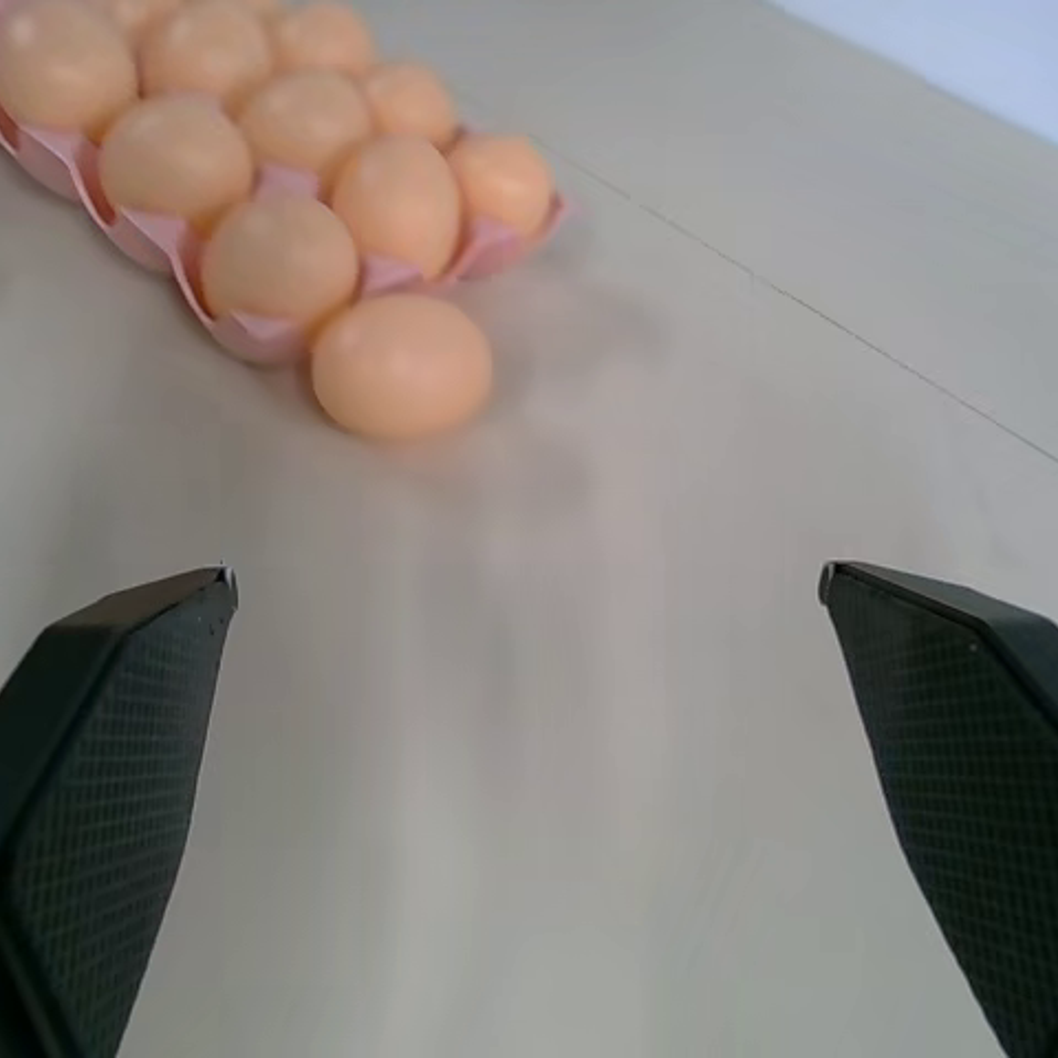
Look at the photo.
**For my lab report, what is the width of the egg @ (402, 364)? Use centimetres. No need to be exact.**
5 centimetres or so.

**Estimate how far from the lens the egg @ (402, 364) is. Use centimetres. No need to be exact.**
Maybe 22 centimetres.

